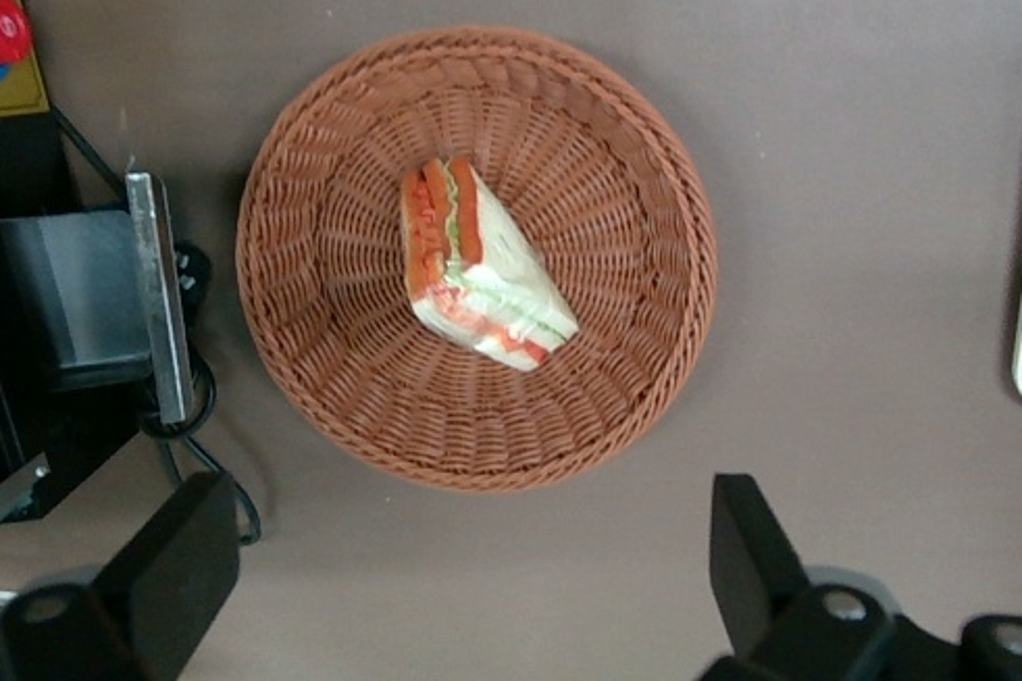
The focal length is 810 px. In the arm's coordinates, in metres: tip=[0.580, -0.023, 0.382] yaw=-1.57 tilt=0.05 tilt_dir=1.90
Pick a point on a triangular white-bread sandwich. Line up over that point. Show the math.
Triangular white-bread sandwich: pixel (483, 265)
Where the gripper would land: (543, 205)
Gap right in the picture ≈ -0.026 m
Gap up in the picture ≈ -0.013 m
Picture right, in the arm's axes = (cos(yaw), sin(yaw)) = (cos(-1.57), sin(-1.57)) = (0.001, -1.000)
Picture up, in the arm's axes = (-sin(yaw), cos(yaw)) = (1.000, 0.001)
Move = gap right × picture right + gap up × picture up = -0.026 × (0.001, -1.000) + (-0.013) × (1.000, 0.001) = (-0.013, 0.026) m
Goal = tip + move = (0.580, -0.023) + (-0.013, 0.026) = (0.567, 0.003) m
Distance to move = √((-0.013)² + 0.026²) = 0.029 m
Lined up before moving (within 0.02 m)? 0.029 ≥ 0.02, so no
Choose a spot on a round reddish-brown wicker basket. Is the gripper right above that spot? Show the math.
Round reddish-brown wicker basket: pixel (348, 317)
Where the gripper would land: (543, 205)
Gap right in the picture ≈ -0.133 m
Gap up in the picture ≈ -0.078 m
Picture right, in the arm's axes = (cos(yaw), sin(yaw)) = (cos(-1.57), sin(-1.57)) = (0.001, -1.000)
Picture up, in the arm's axes = (-sin(yaw), cos(yaw)) = (1.000, 0.001)
Move = gap right × picture right + gap up × picture up = -0.133 × (0.001, -1.000) + (-0.078) × (1.000, 0.001) = (-0.078, 0.133) m
Goal = tip + move = (0.580, -0.023) + (-0.078, 0.133) = (0.502, 0.110) m
Distance to move = √((-0.078)² + 0.133²) = 0.154 m
Lined up (within 0.02 m)? 0.154 ≥ 0.02, so no
